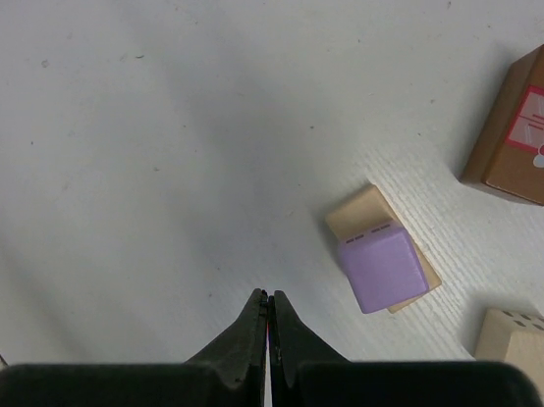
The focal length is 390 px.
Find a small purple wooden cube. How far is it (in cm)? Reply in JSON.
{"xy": [381, 265], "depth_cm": 16.0}
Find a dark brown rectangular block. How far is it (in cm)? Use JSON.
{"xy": [525, 146], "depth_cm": 15.8}
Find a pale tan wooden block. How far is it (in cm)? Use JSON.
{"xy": [523, 340], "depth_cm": 17.1}
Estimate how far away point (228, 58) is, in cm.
19.8
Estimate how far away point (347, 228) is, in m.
0.189
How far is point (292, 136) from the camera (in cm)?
20.0
